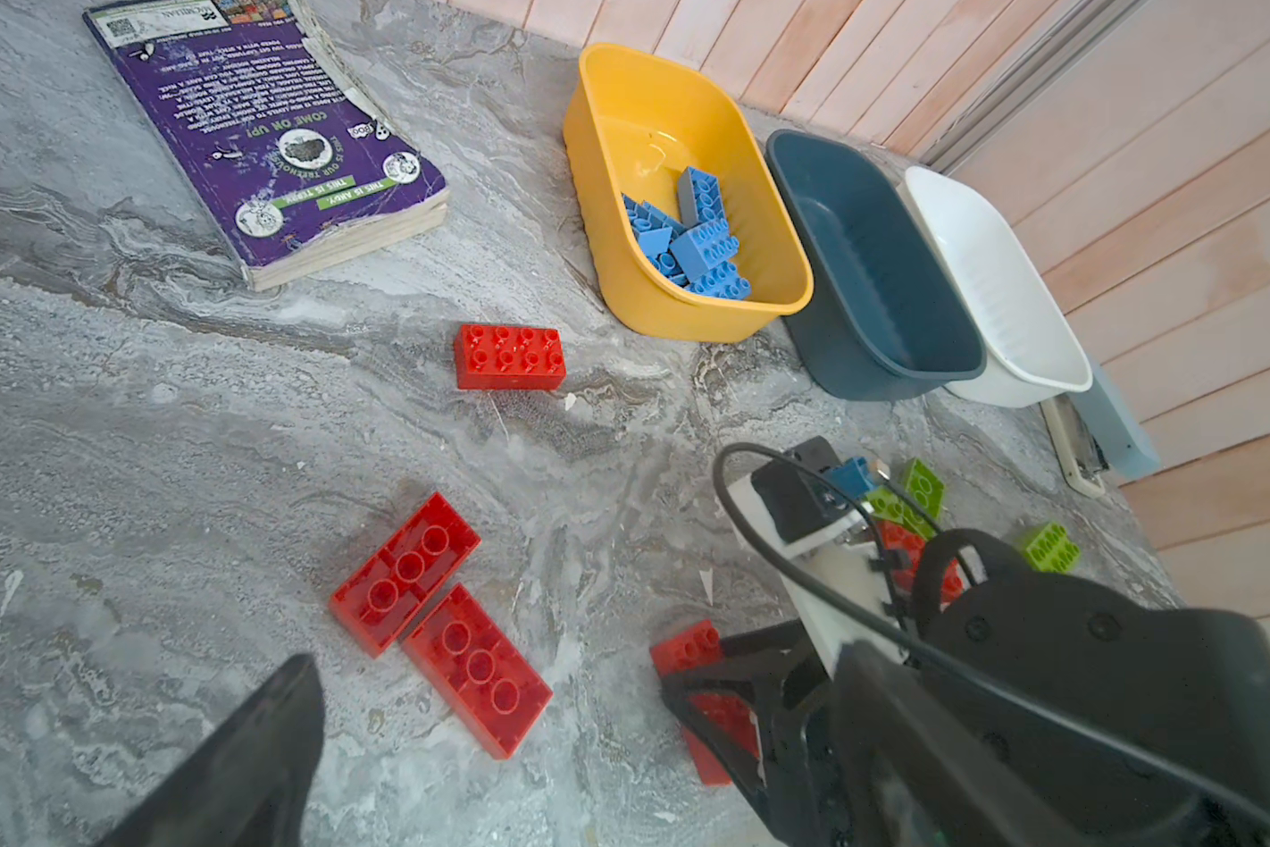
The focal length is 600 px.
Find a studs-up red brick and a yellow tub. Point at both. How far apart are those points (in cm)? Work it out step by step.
Studs-up red brick: at (504, 356), depth: about 35.7 cm
Yellow tub: at (653, 121), depth: about 56.3 cm
Difference in the image plane: about 22.9 cm
Depth difference = 56.3 - 35.7 = 20.6 cm
Distance = sqrt(difference in the image plane^2 + depth difference^2) = sqrt(22.9^2 + 20.6^2) = 30.8 cm
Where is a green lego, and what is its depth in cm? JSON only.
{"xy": [1052, 538], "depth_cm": 49.1}
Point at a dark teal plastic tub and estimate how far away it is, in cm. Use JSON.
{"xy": [849, 218], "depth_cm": 62.3}
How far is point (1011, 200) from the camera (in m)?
0.80
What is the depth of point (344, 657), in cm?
26.7
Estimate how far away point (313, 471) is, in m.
0.30
